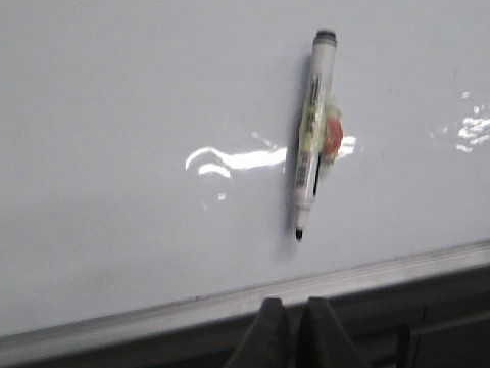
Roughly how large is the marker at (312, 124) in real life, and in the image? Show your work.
Real size ≈ 13.5 cm
Endpoints: (299, 240), (324, 29)
Size in the image = sqrt((324 - 299)^2 + (240 - 29)^2) = 212 px
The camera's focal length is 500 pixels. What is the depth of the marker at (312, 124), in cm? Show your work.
Distance = focal length * real size / size in the image = 500 * 13.5 / 212 = 31.8 cm
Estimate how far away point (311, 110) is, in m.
0.313
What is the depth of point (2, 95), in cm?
29.1
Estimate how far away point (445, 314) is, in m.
0.447
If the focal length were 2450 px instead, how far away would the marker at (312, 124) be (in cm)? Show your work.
Distance = focal length * real size / size in the image = 2450 * 13.5 / 212 = 156.0 cm
